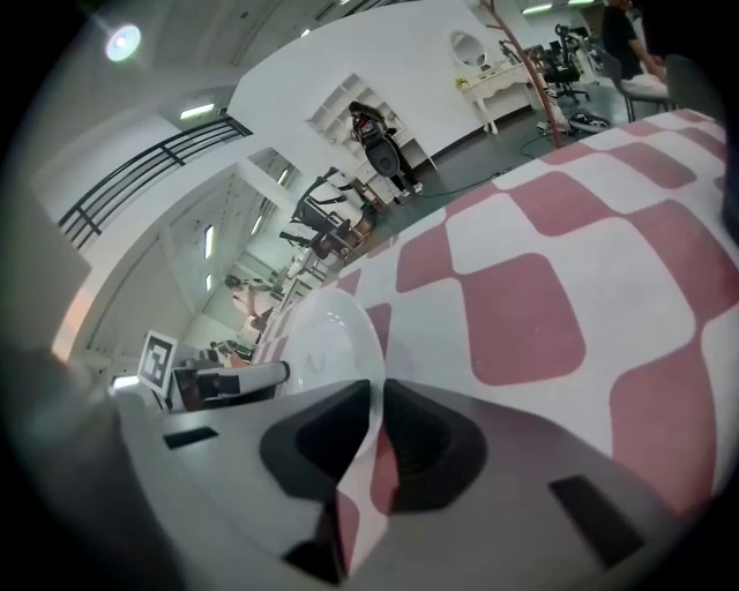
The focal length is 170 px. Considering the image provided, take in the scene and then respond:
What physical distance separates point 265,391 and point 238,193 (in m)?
4.774

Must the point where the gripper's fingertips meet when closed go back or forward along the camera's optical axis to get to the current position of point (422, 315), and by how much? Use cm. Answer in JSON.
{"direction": "forward", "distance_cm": 3.5}

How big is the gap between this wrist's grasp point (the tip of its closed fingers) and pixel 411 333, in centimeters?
5.3

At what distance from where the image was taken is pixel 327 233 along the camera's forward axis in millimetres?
1964

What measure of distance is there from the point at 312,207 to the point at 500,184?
250.5 centimetres

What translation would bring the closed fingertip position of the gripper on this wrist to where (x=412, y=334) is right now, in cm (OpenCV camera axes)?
(3.6, -2.1, 3.1)

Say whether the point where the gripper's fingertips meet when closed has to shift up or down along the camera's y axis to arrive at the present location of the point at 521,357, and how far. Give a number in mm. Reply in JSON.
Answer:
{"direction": "up", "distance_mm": 19}

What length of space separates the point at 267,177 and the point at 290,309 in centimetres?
313.3

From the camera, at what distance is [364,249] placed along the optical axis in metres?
2.328

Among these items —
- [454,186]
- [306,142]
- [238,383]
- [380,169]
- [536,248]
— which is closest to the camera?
[536,248]

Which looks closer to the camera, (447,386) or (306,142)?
(447,386)

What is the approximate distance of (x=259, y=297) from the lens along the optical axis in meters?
2.098

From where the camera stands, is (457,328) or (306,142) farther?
(306,142)

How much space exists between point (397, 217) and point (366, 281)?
85.93 inches

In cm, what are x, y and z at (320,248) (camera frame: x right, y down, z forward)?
(-66.6, -54.7, 196.8)

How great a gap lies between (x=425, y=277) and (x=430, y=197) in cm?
211.6

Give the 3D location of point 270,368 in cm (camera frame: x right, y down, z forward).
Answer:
(-11.3, 7.9, 16.1)

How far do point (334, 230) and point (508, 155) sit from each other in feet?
6.989

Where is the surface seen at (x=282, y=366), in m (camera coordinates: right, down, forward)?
(-0.106, 0.080, 0.174)

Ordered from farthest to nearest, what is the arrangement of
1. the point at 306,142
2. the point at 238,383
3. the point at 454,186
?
the point at 306,142, the point at 454,186, the point at 238,383

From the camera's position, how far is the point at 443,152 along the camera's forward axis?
2313mm

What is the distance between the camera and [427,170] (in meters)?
2.387

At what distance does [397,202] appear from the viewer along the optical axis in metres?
2.407

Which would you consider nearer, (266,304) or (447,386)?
(447,386)

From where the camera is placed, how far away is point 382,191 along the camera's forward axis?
255.9 cm

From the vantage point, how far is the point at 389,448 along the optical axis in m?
0.096

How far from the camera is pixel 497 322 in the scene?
0.314 feet
